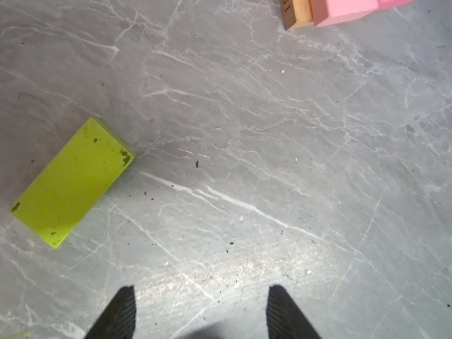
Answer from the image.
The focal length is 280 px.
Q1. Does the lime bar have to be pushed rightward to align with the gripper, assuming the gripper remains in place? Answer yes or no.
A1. Yes

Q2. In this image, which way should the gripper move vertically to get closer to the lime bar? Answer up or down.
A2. Up

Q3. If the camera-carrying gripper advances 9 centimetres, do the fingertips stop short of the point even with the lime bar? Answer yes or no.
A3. No

